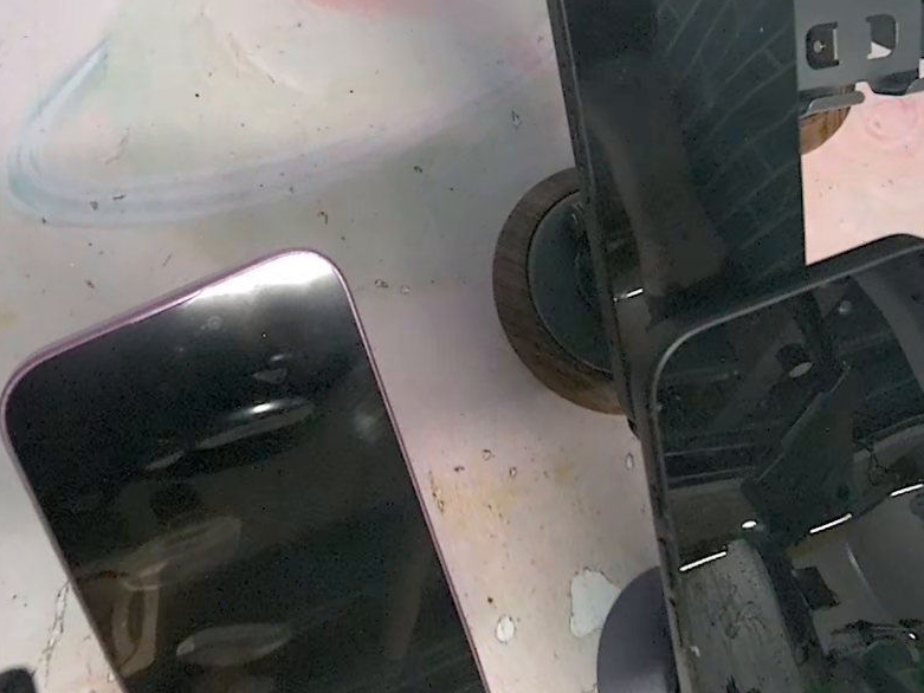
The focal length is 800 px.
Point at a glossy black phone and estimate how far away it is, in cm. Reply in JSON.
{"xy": [204, 435], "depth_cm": 16.2}
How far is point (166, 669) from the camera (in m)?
0.16
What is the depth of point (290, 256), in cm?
16.5
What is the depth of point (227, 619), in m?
0.17
